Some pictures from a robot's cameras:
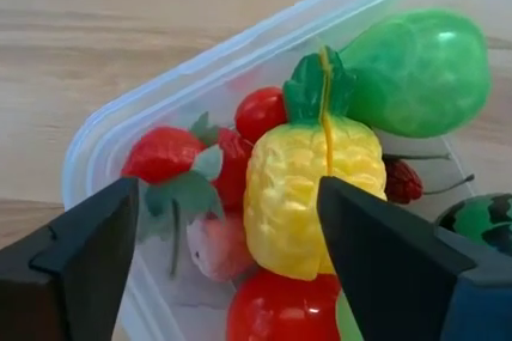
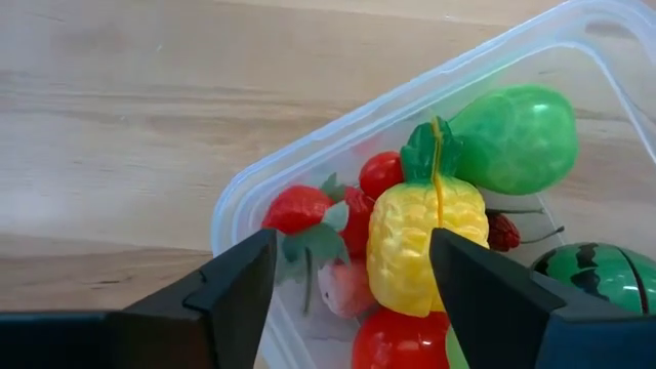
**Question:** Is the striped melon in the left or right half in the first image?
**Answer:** Right

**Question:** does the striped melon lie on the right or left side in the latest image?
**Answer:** Right

